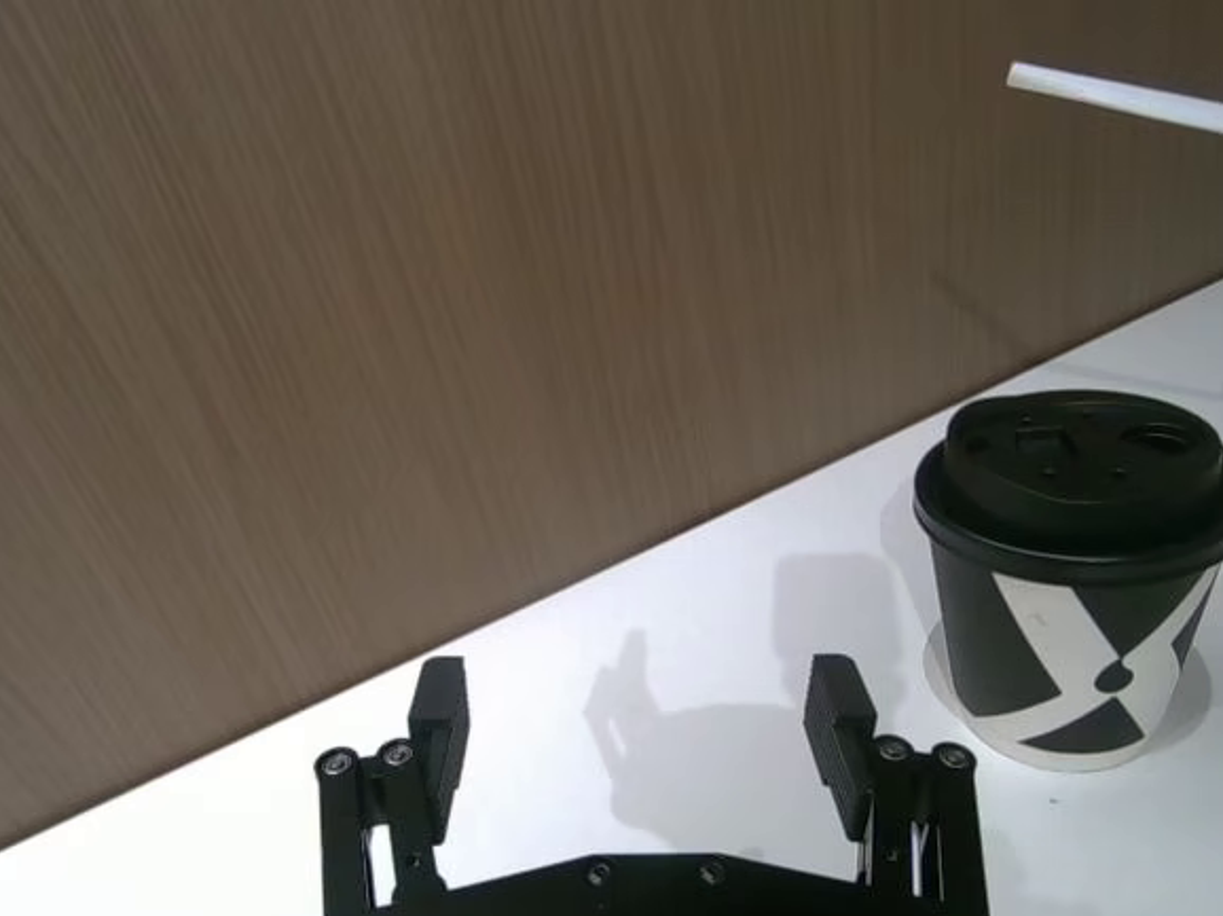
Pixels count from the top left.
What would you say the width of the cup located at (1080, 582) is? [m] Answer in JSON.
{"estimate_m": 0.088}
